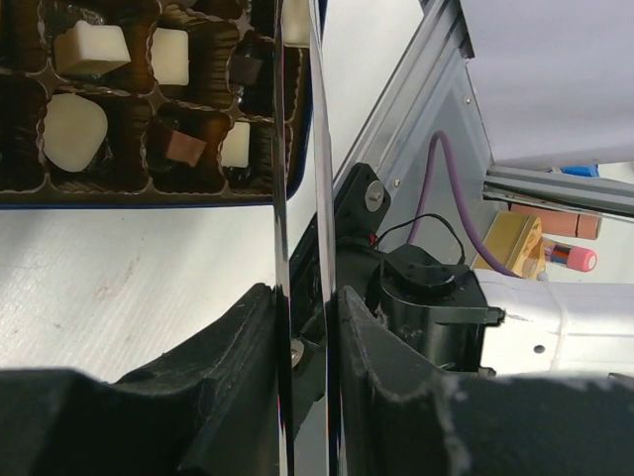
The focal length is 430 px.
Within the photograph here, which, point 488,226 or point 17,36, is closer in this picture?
point 17,36

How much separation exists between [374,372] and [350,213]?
322mm

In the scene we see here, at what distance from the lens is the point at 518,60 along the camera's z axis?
1.569 feet

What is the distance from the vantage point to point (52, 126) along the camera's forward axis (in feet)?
0.613

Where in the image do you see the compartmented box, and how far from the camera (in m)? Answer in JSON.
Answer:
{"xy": [100, 196], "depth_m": 0.181}

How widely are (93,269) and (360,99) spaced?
25.3cm

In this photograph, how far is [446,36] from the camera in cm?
45.4

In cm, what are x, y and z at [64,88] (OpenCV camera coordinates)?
(-10.6, -6.3, 18.1)

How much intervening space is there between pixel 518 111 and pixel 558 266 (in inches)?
15.81

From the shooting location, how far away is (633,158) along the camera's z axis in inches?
21.73

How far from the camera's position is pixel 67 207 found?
0.166 metres

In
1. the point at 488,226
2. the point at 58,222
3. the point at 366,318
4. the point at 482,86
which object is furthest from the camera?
the point at 488,226

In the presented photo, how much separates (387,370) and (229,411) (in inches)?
1.09

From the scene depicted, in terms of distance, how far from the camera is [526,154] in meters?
0.605

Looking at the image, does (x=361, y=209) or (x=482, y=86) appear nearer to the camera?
(x=361, y=209)

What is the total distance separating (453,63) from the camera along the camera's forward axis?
18.83 inches

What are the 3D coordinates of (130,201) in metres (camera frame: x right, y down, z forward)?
(-0.082, -0.016, 0.189)

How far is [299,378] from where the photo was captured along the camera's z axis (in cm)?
39.7
